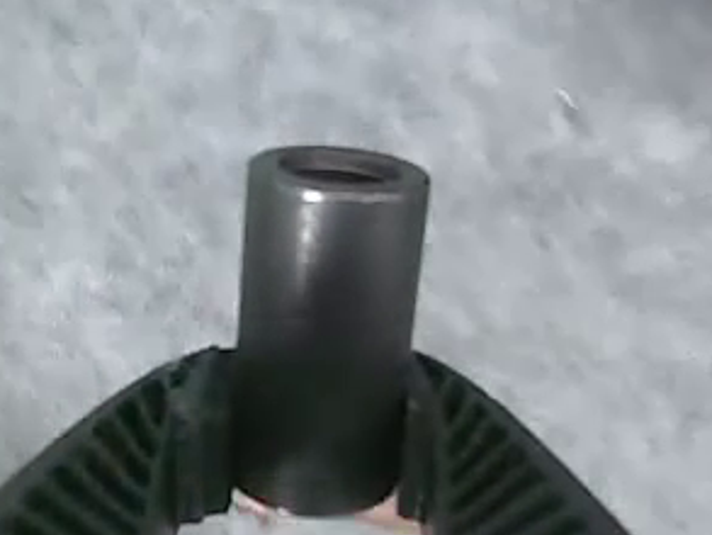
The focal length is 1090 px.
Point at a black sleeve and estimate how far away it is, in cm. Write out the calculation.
Location: (334, 305)
Edge pixels: (310, 517), (341, 146)
Apparent size = √((341 − 310)² + (517 − 146)²) = 372 px
True size ≈ 4.3 cm
Depth = focal length × true size ÷ apparent size = 1090 × 4.3 ÷ 372 = 12.6 cm
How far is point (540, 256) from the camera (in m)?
0.236
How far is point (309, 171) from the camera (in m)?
0.122
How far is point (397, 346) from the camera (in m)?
0.122
